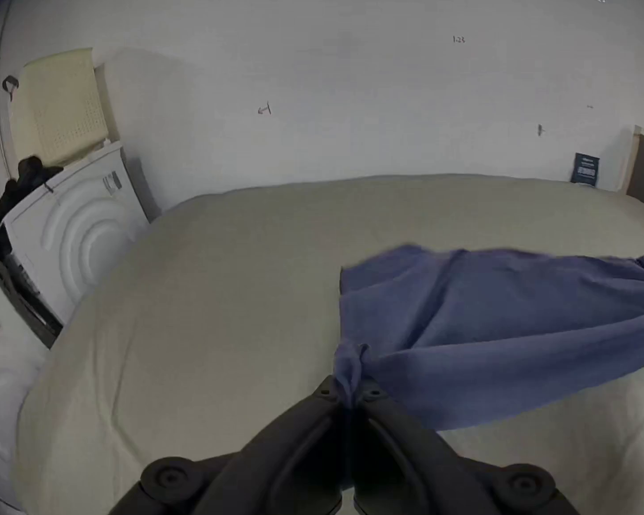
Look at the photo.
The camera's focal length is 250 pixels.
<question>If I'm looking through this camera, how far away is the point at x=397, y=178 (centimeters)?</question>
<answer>74.0 cm.</answer>
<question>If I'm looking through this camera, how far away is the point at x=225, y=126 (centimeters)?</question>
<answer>79.1 cm.</answer>
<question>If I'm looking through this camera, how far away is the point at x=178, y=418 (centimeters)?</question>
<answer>23.4 cm.</answer>
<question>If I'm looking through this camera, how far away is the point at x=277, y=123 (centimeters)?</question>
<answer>77.3 cm.</answer>
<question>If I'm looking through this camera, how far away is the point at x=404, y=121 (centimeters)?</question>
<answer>71.2 cm.</answer>
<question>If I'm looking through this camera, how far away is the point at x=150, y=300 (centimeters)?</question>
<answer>43.2 cm.</answer>
